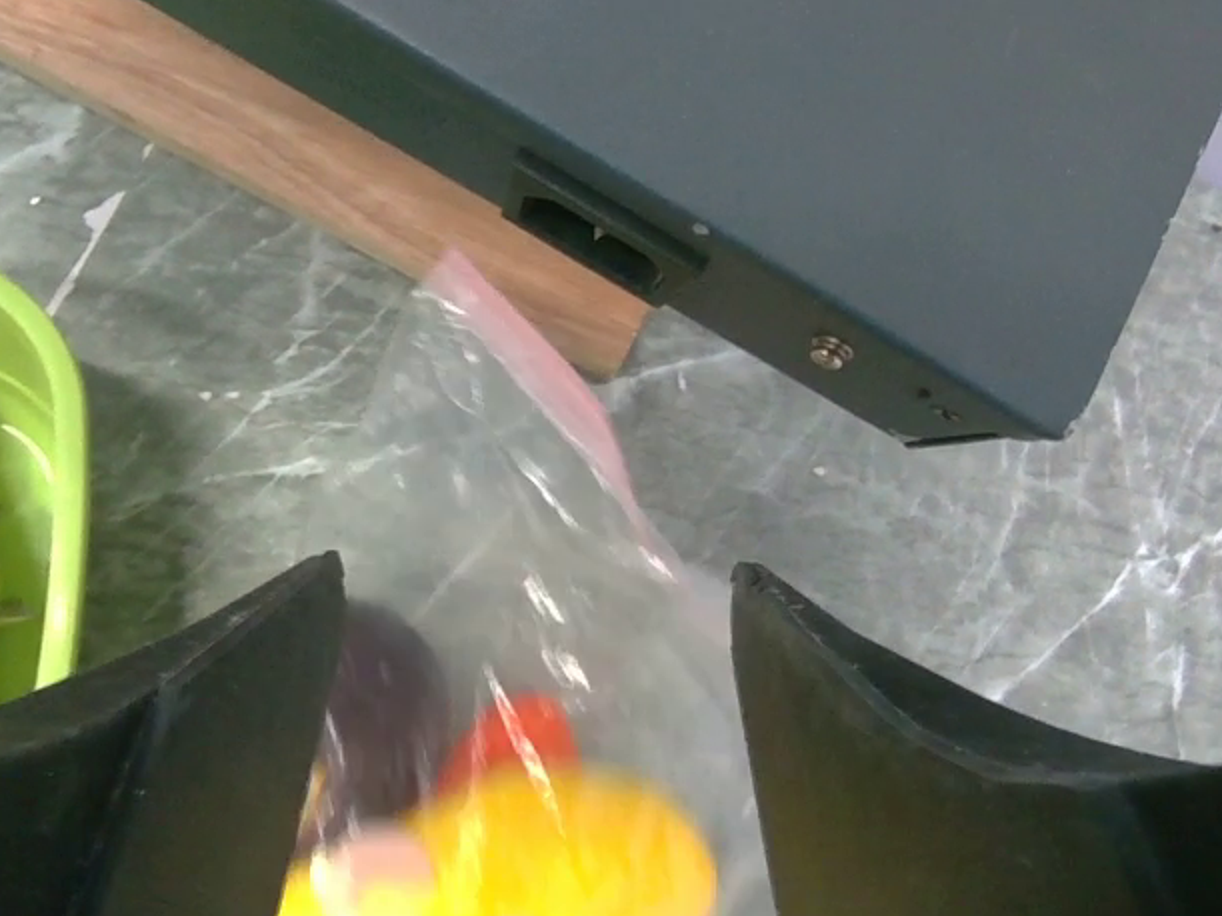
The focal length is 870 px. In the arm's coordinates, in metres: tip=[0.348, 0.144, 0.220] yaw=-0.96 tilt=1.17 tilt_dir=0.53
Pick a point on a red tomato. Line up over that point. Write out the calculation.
Red tomato: at (523, 735)
Going straight down, the gripper lands at: (452, 665)
Offset right in the image ≈ 0.029 m
Offset up in the image ≈ -0.026 m
Image right, in the arm's axes = (cos(yaw), sin(yaw)) = (cos(-0.96), sin(-0.96)) = (0.574, -0.819)
Image up, in the arm's axes = (-sin(yaw), cos(yaw)) = (0.819, 0.574)
Move = offset right * image right + offset up * image up = 0.029 * (0.574, -0.819) + (-0.026) * (0.819, 0.574) = (-0.005, -0.039) m
Target = tip + move = (0.348, 0.144) + (-0.005, -0.039) = (0.343, 0.105) m
Distance to move = sqrt((-0.005)^2 + (-0.039)^2) = 0.039 m
Lined up before the move (within 0.02 m)? 0.039 >= 0.02, so no
